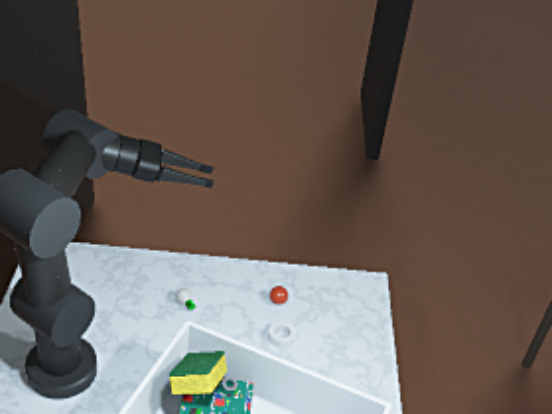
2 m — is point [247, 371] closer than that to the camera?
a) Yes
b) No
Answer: a) Yes
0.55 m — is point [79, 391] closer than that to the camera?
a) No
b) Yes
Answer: a) No
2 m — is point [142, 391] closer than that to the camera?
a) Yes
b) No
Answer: a) Yes
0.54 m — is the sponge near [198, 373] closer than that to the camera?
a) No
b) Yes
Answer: a) No
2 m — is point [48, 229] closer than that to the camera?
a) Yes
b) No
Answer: a) Yes
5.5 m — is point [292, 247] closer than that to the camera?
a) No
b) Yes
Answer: b) Yes
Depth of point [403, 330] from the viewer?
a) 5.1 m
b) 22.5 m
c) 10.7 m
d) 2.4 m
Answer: d) 2.4 m
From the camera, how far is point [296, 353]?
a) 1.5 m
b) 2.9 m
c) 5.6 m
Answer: a) 1.5 m
